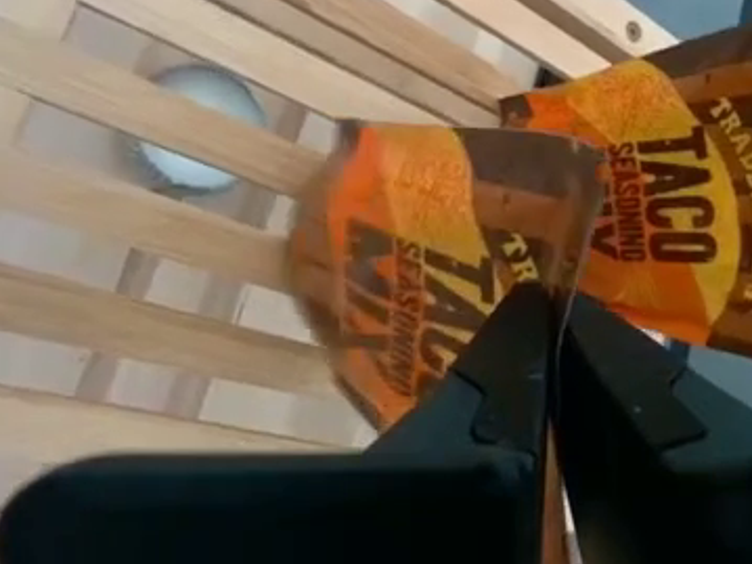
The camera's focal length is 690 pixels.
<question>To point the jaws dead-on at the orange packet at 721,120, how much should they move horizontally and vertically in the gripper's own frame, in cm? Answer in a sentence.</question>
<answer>Lining the jaws up with the orange packet at 721,120 requires a translation of 4.7 cm right and 1.8 cm up.</answer>
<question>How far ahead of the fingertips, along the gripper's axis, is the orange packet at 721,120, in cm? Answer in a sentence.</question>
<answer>Along the gripper's pointing direction, the orange packet at 721,120 lies ahead of the fingertips by 6.0 cm.</answer>
